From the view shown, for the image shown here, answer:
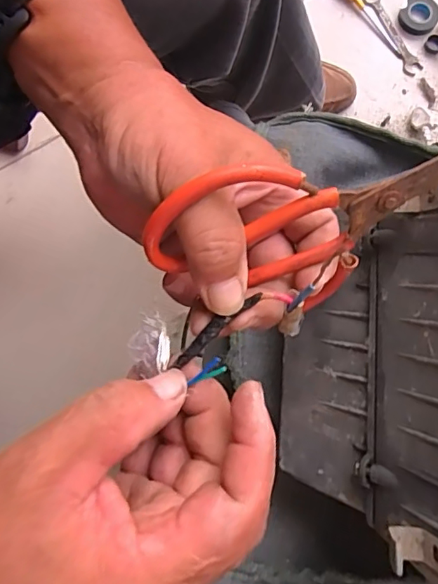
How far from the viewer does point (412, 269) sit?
0.991 ft

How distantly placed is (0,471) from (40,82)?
0.166 meters

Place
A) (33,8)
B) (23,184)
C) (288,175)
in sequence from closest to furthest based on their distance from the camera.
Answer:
(288,175) → (33,8) → (23,184)

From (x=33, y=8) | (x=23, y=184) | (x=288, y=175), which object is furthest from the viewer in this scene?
(x=23, y=184)

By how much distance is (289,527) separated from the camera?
1.420 feet

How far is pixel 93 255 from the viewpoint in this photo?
2.490ft

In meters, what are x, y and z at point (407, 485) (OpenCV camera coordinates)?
(0.106, 0.099, 0.309)

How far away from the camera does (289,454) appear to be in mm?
387

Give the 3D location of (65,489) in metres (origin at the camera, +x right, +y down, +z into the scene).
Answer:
(-0.050, 0.060, 0.196)

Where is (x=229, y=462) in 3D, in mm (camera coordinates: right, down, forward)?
(5, 57, 207)

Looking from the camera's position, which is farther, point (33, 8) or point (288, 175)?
point (33, 8)

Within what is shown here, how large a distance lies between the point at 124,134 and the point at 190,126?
28mm

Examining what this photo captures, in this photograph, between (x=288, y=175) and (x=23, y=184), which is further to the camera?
(x=23, y=184)

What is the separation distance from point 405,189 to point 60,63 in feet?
0.558

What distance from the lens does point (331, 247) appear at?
0.231m

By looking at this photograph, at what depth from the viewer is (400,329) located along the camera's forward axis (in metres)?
0.311

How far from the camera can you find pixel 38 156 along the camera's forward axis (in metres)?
0.754

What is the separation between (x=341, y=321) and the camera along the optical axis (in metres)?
0.358

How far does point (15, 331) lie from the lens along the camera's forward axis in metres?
0.754

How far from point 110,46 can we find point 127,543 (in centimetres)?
19.8

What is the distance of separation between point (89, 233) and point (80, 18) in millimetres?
552

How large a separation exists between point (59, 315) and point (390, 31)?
25.55 inches
